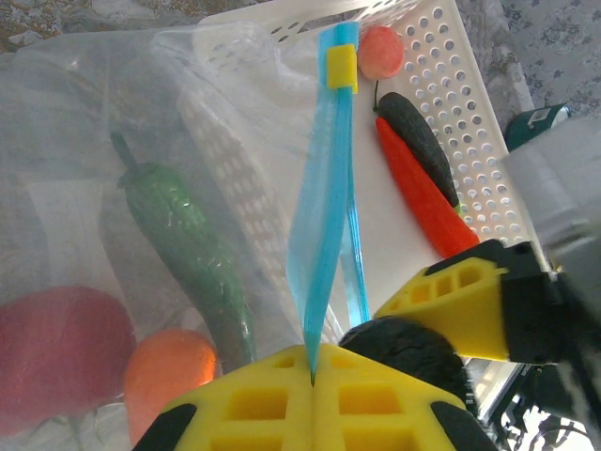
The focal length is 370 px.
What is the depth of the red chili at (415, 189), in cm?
37.0
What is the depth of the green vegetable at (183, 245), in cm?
26.2
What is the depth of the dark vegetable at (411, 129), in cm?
38.7
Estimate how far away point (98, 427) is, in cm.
22.0
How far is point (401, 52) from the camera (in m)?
0.34
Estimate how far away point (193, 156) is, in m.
0.27
